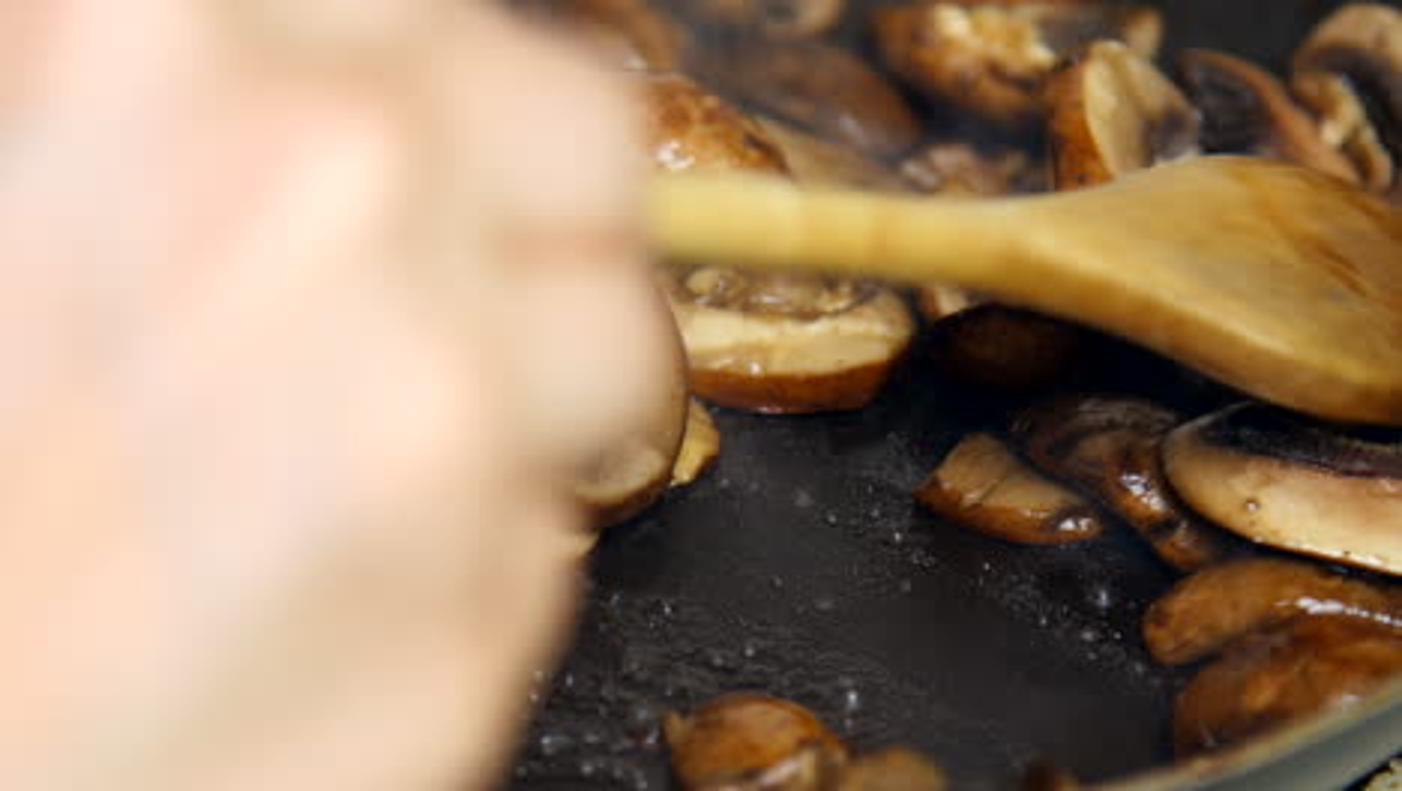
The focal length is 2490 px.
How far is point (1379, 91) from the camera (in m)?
0.531
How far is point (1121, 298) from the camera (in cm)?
42.6
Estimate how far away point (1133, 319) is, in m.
0.428
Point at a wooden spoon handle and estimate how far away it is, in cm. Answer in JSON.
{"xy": [837, 232], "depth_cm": 41.8}
